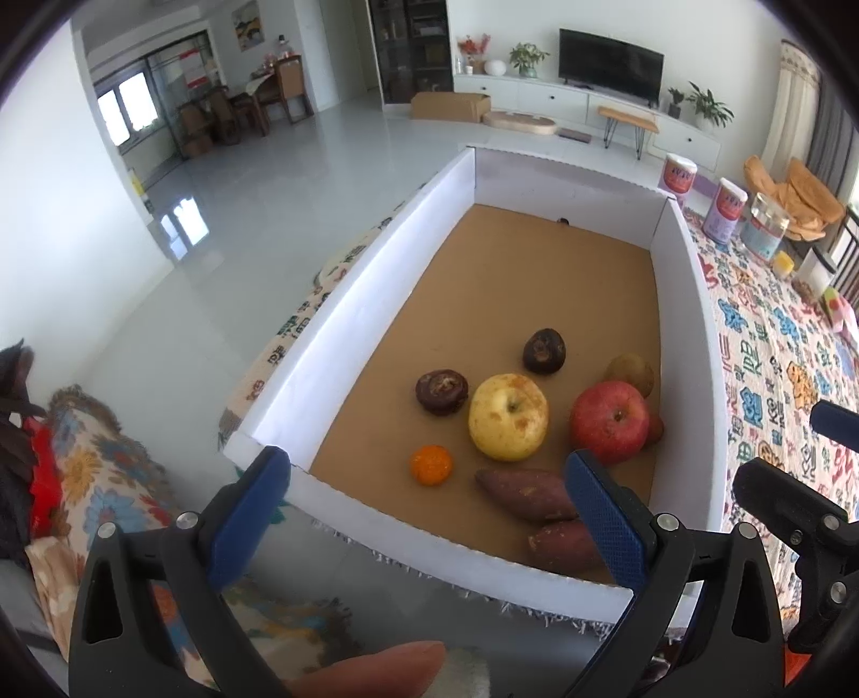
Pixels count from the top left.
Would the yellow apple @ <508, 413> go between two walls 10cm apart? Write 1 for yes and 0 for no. 1
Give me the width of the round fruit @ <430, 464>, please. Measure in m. 0.03m
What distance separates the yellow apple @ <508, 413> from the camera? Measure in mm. 232mm
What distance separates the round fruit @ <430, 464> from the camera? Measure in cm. 24cm
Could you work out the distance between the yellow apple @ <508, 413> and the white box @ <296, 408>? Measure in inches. 6in
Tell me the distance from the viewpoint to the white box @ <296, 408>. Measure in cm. 23cm
